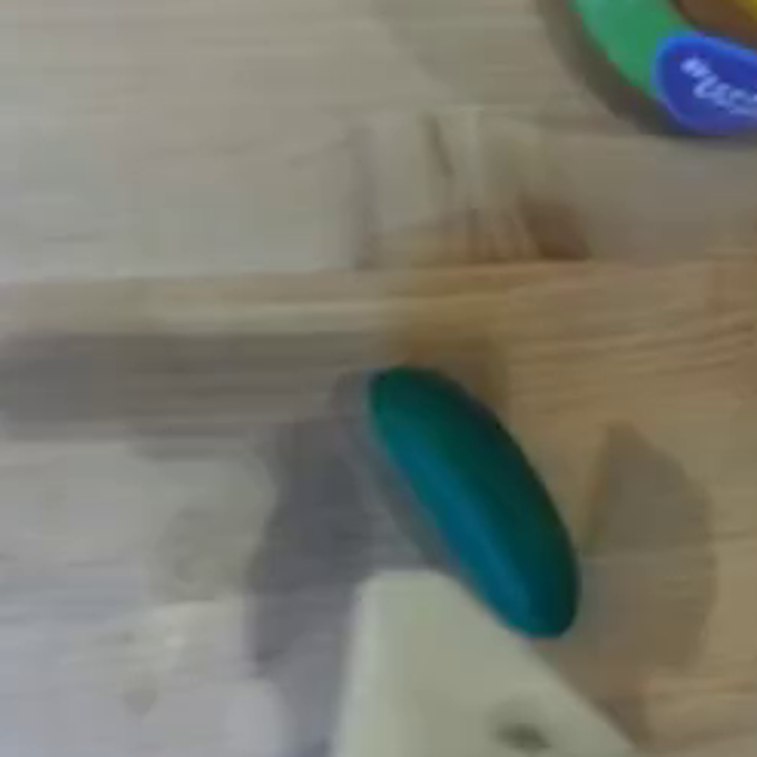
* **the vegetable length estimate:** 8.8 centimeters
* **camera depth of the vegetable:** 30.9 centimeters
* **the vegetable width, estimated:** 3.2 centimeters
